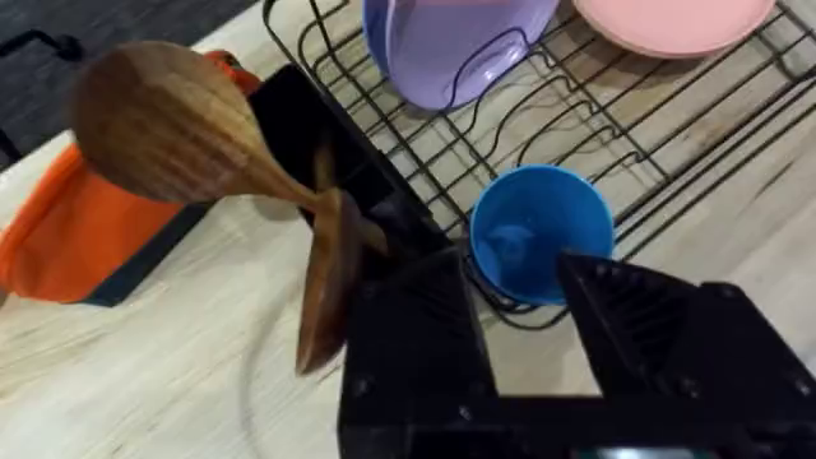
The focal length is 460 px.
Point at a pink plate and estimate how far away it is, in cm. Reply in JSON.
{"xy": [676, 24], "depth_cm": 39.9}
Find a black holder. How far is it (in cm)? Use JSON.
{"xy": [333, 142], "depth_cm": 31.1}
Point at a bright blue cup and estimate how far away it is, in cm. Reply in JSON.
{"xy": [542, 230], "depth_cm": 32.6}
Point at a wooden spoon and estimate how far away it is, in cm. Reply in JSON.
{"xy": [180, 128], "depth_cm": 21.8}
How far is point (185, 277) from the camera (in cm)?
38.9
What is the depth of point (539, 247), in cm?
33.0
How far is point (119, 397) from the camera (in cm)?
37.0
